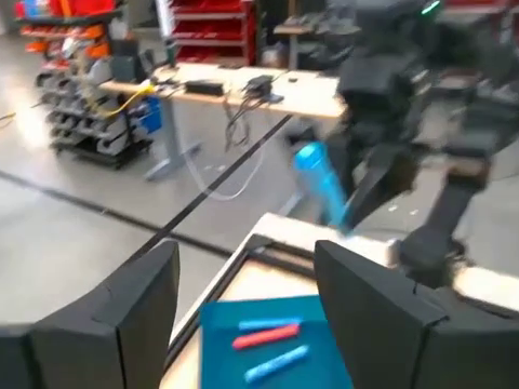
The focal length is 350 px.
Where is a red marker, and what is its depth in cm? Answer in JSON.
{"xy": [288, 331], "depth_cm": 65.8}
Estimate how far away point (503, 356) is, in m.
0.044
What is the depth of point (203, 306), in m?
0.664
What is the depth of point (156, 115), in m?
3.723
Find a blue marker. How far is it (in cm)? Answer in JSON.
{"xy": [260, 372], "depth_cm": 59.7}
